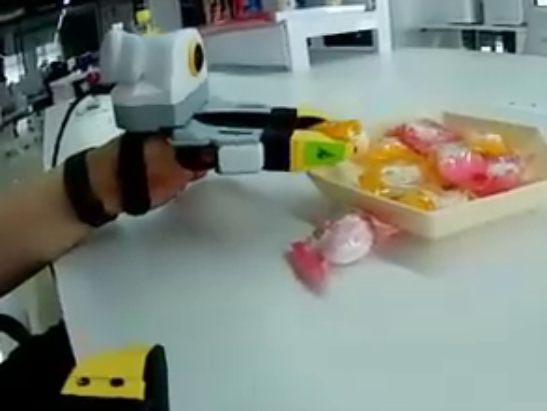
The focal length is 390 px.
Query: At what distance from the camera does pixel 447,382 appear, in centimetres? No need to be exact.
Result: 15 centimetres.
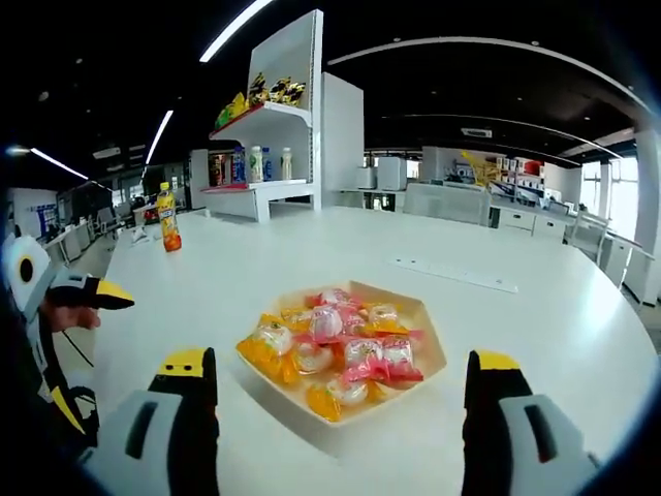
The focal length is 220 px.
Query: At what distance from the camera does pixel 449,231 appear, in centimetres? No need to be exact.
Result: 72 centimetres.
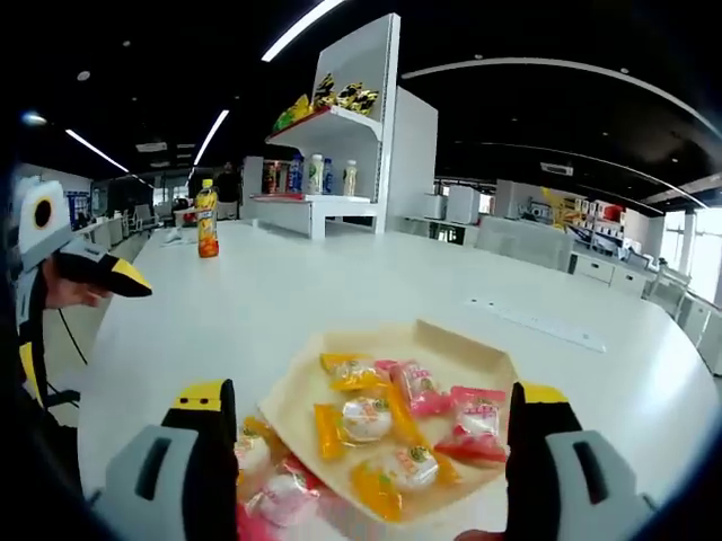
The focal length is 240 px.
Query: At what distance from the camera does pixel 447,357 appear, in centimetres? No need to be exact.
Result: 23 centimetres.
